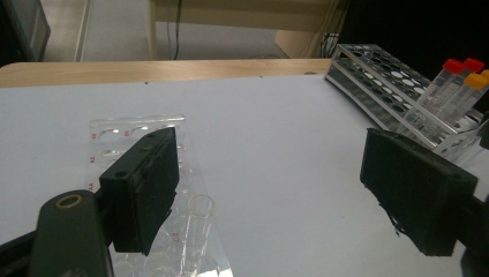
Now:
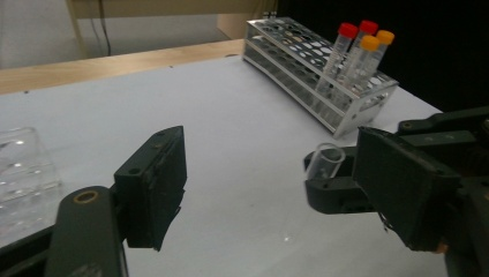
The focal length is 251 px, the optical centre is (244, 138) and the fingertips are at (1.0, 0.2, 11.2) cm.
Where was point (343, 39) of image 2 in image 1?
[445, 74]
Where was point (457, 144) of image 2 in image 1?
out of view
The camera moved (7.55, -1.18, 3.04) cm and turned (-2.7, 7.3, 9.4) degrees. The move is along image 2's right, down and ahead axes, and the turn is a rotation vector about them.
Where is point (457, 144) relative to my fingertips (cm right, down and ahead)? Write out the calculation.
Same point in image 1: out of view, so can't triangulate
Depth ≈ 13.8 cm
Right of the camera = (x - centre x) · depth / focal length = (457 - 244) · 13.8 / 251 = 11.7 cm
Down from the camera = (y - centre y) · depth / focal length = (144 - 138) · 13.8 / 251 = 0.3 cm
Offset = (right, down, depth) - fingertips = (11.7, 0.3, 13.8) - (1.0, 0.2, 11.2) = (10.7, 0.1, 2.6) cm
Between the fingers? no
